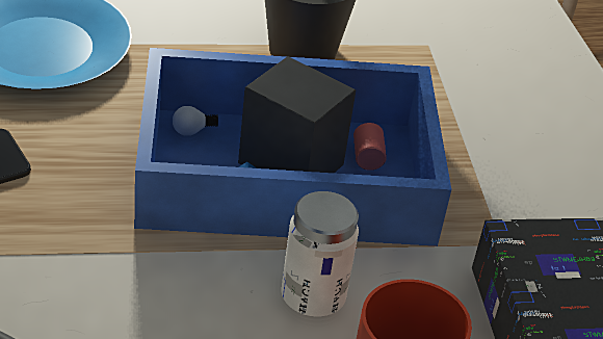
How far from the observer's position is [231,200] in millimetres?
1148

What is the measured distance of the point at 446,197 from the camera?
1.15 metres

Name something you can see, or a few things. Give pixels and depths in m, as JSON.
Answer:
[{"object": "box", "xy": [295, 120], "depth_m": 1.171}, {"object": "plate", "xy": [38, 36], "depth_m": 1.389}, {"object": "cylinder", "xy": [369, 147], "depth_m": 1.248}]

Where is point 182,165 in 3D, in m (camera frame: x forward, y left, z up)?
(1.133, 0.112, 0.003)

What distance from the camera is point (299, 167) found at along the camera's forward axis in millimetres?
1202

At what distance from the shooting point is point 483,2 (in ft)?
5.09

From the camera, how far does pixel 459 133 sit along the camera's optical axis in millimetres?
1337

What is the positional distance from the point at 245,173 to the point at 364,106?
0.23 meters

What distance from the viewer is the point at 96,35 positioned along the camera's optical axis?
4.585 ft

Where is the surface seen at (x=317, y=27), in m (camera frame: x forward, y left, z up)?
(1.347, -0.018, 0.158)

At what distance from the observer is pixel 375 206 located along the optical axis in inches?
45.59

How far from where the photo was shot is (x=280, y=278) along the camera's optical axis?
1.14 m
